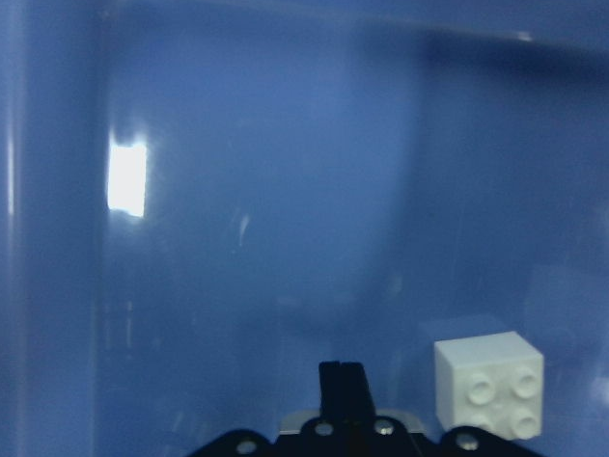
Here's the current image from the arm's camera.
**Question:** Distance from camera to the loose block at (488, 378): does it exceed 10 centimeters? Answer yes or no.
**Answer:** Yes.

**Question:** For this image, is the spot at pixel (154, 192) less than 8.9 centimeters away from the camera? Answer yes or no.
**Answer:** No.

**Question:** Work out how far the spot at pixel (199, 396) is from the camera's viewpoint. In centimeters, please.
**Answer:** Roughly 18.2 centimeters.

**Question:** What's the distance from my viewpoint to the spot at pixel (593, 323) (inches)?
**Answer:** I'd say 7.3 inches.

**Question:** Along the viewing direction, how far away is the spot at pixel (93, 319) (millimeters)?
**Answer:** Estimated at 168 millimeters.

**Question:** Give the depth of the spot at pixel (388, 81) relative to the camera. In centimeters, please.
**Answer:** The spot at pixel (388, 81) sits about 15.1 centimeters away.

